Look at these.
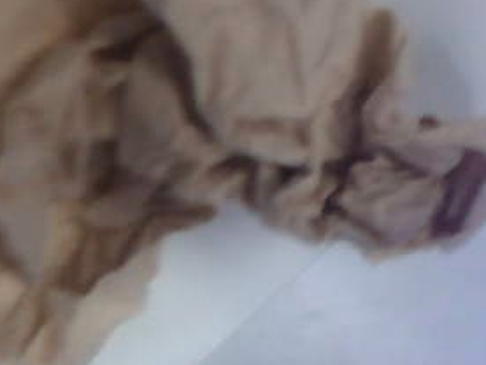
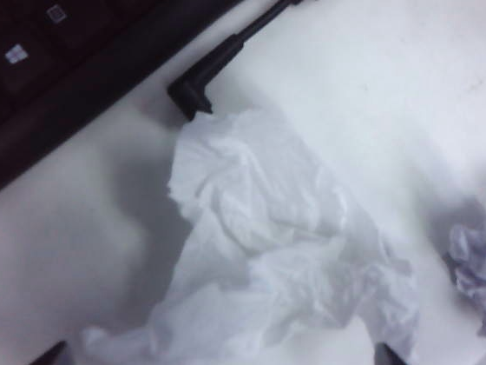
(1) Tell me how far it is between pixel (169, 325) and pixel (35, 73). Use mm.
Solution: 92mm
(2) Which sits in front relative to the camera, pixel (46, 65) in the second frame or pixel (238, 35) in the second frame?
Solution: pixel (46, 65) in the second frame
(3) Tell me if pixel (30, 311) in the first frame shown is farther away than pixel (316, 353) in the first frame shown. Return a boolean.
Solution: false
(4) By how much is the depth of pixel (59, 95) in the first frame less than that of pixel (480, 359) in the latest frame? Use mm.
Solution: 41mm
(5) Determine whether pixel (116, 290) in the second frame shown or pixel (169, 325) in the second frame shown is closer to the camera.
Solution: pixel (169, 325) in the second frame shown
